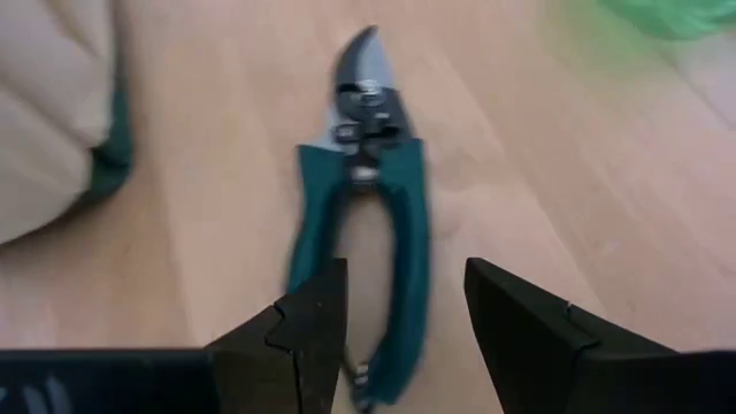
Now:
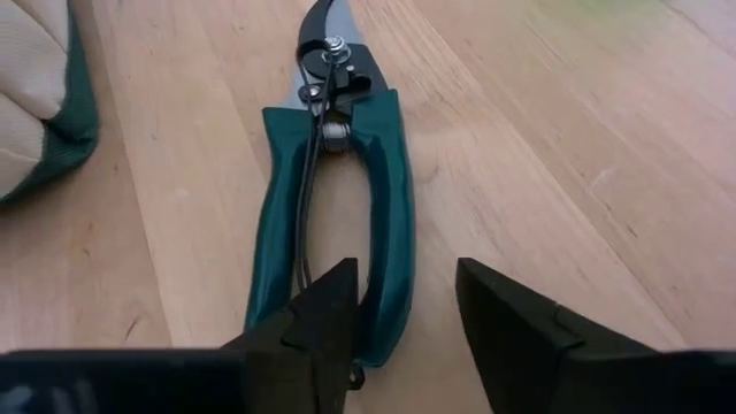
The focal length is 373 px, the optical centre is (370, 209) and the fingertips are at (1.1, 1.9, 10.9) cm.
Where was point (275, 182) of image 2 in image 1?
[304, 220]
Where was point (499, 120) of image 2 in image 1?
[518, 181]
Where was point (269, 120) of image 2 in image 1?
[301, 156]
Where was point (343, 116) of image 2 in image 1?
[371, 160]
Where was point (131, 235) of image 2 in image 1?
[164, 263]
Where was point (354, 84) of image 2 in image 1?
[384, 131]
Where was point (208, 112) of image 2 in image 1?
[243, 146]
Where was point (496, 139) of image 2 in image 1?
[513, 201]
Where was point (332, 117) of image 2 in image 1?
[362, 161]
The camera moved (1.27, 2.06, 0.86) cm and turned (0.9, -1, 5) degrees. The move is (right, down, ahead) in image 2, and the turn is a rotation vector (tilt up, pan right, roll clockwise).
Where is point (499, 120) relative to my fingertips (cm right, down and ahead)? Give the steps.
Same point in image 1: (518, 181)
Lens distortion: small
Corrected for the turn = (518, 181) rotated by (-0.9, 1, -5) degrees = (523, 174)
Parallax in y = 174 - 120 = 54 px
Pixels from centre = 174 - 209 = -35 px
Depth = (focal length × move down - pixels from centre × move ahead) / parallax = (373 × 2.06 - (-35) × 0.86) / 54 = (768.38 - (-30.1)) / 54 = 798.48 / 54 = 14.8 cm
Right of the camera = (x - centre x) × depth / focal length = (499 - 370) × 14.8 / 373 = 5.1 cm
Down from the camera = (y - centre y) × depth / focal length = (120 - 209) × 14.8 / 373 = -3.5 cm
From the fingertips = (right, down, depth) - fingertips = (5.1, -3.5, 14.8) - (1.1, 1.9, 10.9) = (4.0, -5.4, 3.9) cm
Between the fingers? no
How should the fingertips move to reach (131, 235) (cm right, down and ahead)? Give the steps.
Same point in image 1: (164, 263)
Lens distortion: small
Corrected for the turn = (164, 263) rotated by (-0.9, 1, -5) degrees = (178, 286)
Parallax in y = 286 - 235 = 51 px
Pixels from centre = 286 - 209 = 77 px
Depth = (focal length × move down - pixels from centre × move ahead) / parallax = (373 × 2.06 - 77 × 0.86) / 51 = (768.38 - 66.22) / 51 = 702.16 / 51 = 13.8 cm
Right of the camera = (x - centre x) × depth / focal length = (131 - 370) × 13.8 / 373 = -8.8 cm
Down from the camera = (y - centre y) × depth / focal length = (235 - 209) × 13.8 / 373 = 1.0 cm
From the fingertips = (right, down, depth) - fingertips = (-8.8, 1.0, 13.8) - (1.1, 1.9, 10.9) = (-9.9, -0.9, 2.9) cm
Between the fingers? no
